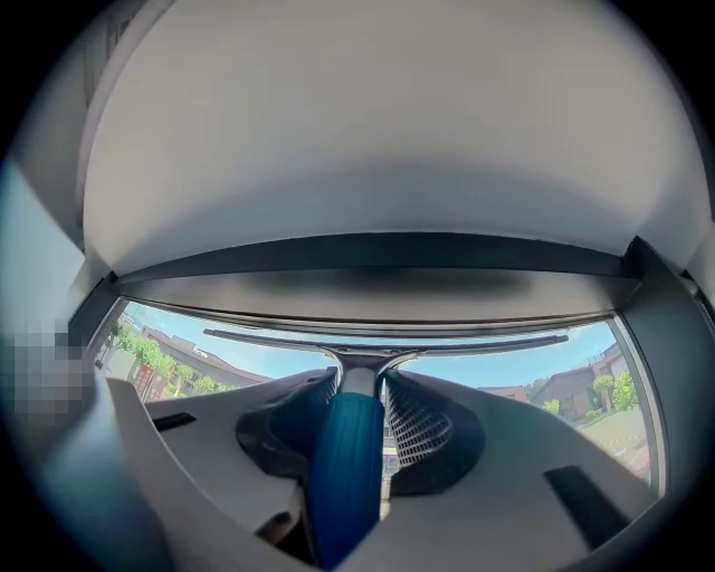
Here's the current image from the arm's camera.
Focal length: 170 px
[request] Less than 20 cm between the lens and the surface at (336, 174)? (Y/N)
[reply] Y
[request] For the log: distance between the surface at (341, 142) and the surface at (456, 162)? Report lengths in cm. Leave out the unit.
[reply] 7.7
[request] Give me the range from the camera to the surface at (456, 162). Report lengths in cm. Leave out the unit.
[reply] 8.8
[request] Depth reading at the surface at (476, 189)? Report lengths in cm. Leave out the unit.
[reply] 9.9
[request] What's the z-distance of the surface at (341, 142) from the camera? Report lengths in cm. Leave out the unit.
[reply] 8.8
